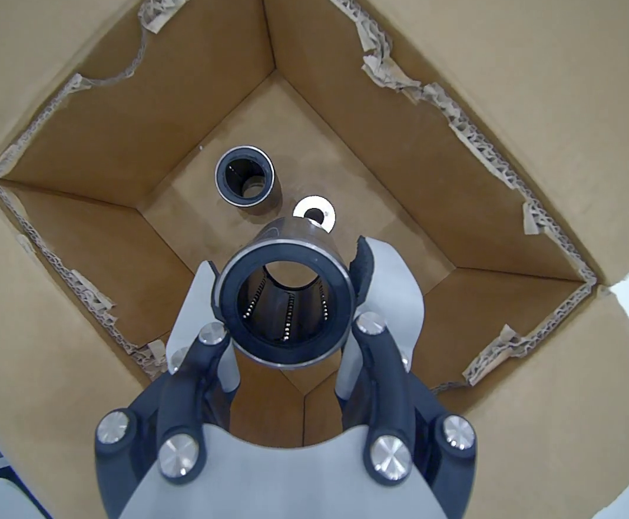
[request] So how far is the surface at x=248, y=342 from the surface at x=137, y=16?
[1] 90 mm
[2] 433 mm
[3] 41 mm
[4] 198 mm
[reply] 4
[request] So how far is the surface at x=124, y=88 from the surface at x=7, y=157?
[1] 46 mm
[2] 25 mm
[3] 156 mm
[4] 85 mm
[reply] 4
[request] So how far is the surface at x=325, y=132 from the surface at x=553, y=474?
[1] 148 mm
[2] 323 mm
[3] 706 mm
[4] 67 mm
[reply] 2
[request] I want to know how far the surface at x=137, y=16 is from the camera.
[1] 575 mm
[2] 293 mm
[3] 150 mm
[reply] 3
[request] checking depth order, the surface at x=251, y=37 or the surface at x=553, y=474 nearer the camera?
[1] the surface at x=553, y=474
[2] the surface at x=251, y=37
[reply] 1
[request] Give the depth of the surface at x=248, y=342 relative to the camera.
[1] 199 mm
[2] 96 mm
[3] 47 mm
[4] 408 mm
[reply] 2
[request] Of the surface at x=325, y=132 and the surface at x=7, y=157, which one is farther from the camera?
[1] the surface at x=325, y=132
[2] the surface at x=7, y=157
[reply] 1
